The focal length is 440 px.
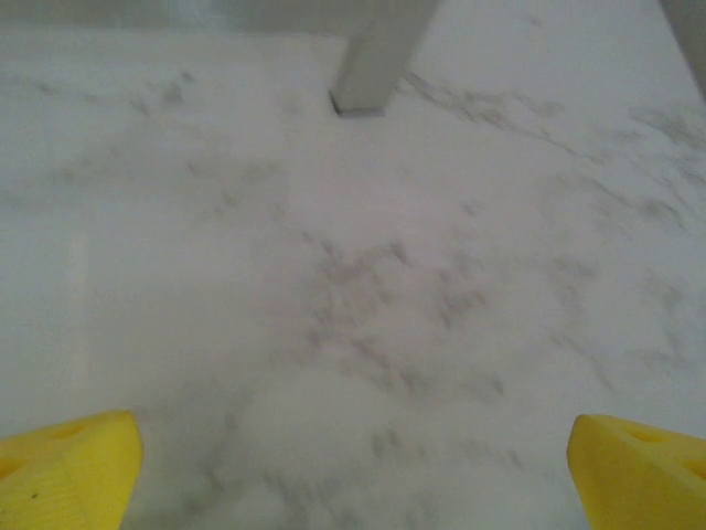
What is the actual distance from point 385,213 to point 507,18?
0.13 metres

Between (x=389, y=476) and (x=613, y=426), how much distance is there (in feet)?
0.21

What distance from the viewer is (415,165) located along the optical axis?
16.2cm

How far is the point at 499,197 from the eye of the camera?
0.17m

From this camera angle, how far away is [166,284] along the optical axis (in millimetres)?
122

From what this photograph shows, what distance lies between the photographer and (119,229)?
0.12 metres

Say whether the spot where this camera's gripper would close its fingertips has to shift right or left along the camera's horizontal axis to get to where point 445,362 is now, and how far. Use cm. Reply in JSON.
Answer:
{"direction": "right", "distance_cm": 2.9}

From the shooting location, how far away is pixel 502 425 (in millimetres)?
139

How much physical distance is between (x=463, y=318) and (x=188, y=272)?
0.294 feet

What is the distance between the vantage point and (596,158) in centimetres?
19.4

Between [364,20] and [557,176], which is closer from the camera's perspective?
[364,20]

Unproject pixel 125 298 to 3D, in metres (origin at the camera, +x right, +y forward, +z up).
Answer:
(-0.062, 0.118, -0.008)

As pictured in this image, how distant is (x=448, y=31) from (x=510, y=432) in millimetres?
167

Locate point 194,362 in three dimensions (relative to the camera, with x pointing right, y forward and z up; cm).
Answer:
(-4.3, 11.8, -2.6)

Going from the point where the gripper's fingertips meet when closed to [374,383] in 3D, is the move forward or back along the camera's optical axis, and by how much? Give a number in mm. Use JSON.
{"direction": "forward", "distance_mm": 38}

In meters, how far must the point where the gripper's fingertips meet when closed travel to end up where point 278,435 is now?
0.03

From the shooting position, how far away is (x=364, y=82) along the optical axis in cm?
14.5

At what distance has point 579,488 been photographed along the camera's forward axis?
91 mm

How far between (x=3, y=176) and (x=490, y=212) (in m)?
0.16

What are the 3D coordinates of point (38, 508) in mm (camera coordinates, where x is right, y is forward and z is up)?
(-48, 65, -36)

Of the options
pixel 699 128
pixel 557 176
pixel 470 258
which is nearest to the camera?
pixel 470 258

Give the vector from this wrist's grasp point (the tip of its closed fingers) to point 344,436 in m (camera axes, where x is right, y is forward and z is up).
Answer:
(-0.003, 0.030, -0.012)

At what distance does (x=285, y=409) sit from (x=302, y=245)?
50 millimetres

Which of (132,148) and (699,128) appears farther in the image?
(699,128)

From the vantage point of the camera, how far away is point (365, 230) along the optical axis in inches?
5.80

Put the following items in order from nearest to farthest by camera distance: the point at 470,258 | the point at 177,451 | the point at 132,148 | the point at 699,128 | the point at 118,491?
the point at 118,491
the point at 177,451
the point at 132,148
the point at 470,258
the point at 699,128

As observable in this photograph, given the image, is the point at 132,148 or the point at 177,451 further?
the point at 132,148
